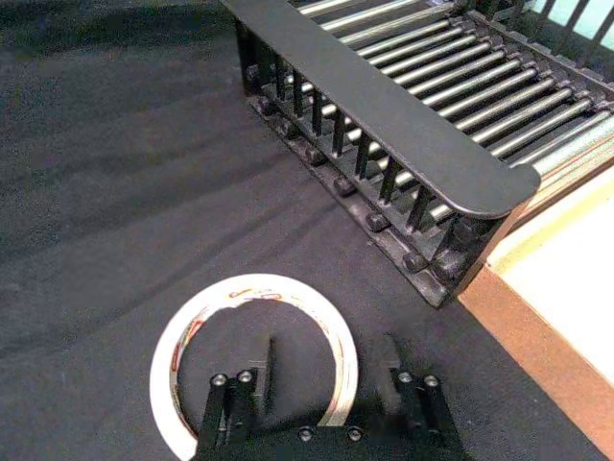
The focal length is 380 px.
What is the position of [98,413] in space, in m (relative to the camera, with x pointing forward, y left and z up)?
(0.167, 0.094, -0.079)

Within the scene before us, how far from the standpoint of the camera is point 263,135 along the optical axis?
10.82 inches

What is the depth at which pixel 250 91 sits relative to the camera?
29.3 centimetres

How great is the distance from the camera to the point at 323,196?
241 millimetres

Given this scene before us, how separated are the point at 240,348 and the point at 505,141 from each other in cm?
22.4

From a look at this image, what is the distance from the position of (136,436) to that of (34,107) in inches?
10.80

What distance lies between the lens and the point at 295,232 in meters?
0.224

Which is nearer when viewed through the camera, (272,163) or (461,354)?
(461,354)

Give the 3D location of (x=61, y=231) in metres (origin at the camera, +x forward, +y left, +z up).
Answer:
(0.226, 0.149, 0.002)

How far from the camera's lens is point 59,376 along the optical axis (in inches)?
6.94

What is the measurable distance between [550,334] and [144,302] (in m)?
0.192

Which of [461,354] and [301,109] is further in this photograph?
[301,109]

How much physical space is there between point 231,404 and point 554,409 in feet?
0.468

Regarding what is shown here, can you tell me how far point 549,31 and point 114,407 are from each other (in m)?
0.407

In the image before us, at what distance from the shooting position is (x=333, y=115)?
10.69 inches

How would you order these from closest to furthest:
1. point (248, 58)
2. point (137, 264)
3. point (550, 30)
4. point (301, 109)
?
point (137, 264) < point (301, 109) < point (248, 58) < point (550, 30)

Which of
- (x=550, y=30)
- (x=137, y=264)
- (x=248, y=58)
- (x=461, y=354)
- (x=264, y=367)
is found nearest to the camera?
(x=264, y=367)

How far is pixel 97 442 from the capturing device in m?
0.161

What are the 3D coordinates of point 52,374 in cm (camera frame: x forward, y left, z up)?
(17.7, 12.2, -6.5)

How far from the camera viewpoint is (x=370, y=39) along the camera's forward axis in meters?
0.322

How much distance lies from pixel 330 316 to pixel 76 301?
0.135 metres

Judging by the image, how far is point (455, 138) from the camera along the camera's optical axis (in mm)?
141

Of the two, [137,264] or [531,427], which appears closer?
[531,427]
